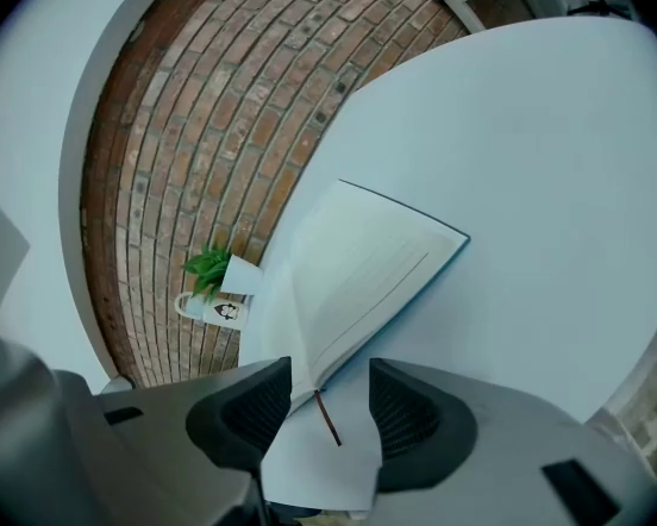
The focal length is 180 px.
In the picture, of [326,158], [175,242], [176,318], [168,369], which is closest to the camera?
[326,158]

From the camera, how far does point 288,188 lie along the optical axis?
0.518 metres

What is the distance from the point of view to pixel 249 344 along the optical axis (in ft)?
1.322

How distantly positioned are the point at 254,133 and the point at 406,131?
1.445 feet

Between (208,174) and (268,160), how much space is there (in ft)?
0.584

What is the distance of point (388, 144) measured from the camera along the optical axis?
7.21 inches

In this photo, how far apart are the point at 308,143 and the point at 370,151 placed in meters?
0.346

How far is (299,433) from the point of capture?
0.146 m

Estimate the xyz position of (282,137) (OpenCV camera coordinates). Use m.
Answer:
(-0.127, -0.357, 0.442)

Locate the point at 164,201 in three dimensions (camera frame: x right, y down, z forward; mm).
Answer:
(-495, -191, 414)

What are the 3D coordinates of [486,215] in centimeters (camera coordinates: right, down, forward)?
(8.8, -2.7, 8.1)

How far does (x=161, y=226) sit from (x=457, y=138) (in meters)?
0.718

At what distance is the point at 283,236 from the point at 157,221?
17.12 inches

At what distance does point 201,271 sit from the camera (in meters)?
0.389

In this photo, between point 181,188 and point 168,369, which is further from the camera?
point 168,369

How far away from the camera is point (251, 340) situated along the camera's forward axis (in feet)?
1.296

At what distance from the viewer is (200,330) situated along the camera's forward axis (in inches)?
26.79

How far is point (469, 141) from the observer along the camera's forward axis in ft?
0.314

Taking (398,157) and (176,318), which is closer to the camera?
(398,157)

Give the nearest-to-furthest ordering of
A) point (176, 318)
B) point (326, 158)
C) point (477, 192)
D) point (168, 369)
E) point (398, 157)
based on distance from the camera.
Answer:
1. point (477, 192)
2. point (398, 157)
3. point (326, 158)
4. point (176, 318)
5. point (168, 369)

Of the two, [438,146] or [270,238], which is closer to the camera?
[438,146]

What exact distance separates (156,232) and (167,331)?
0.501 m

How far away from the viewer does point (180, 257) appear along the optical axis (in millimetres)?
510
